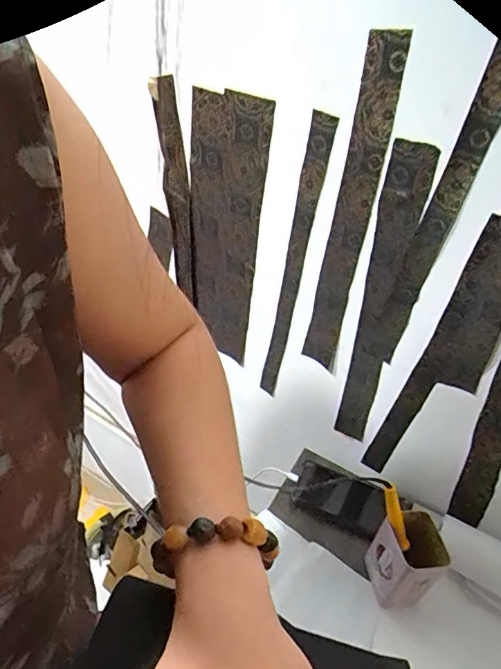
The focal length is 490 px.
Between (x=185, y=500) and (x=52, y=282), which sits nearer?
(x=52, y=282)

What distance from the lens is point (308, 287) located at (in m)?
0.661

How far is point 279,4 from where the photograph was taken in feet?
1.660

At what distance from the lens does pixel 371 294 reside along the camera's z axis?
0.617m

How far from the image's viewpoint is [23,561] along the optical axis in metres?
0.207

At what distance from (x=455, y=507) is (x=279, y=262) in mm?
436

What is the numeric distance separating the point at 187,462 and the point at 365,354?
407 mm

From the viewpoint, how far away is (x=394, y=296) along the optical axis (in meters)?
0.600

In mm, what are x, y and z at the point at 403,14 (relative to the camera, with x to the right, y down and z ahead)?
(137, -286, 436)

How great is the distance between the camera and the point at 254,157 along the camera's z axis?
59.6cm

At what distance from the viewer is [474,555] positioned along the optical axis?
26.88 inches

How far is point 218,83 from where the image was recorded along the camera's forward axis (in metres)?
0.571

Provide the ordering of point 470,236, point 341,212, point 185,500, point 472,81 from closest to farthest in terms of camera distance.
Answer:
point 185,500
point 472,81
point 470,236
point 341,212

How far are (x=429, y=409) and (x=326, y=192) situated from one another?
311 millimetres

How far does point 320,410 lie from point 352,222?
0.312m

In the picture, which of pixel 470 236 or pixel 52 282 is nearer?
pixel 52 282

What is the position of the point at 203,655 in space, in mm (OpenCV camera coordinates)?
(-23, 158, 241)

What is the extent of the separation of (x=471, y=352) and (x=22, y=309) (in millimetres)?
510

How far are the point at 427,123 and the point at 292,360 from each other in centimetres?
37.9

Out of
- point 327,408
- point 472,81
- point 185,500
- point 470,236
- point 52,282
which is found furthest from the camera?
point 327,408

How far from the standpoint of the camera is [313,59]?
1.640ft

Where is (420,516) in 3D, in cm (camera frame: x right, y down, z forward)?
(22.1, 23.7, 63.7)

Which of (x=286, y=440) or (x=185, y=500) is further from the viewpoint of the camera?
(x=286, y=440)
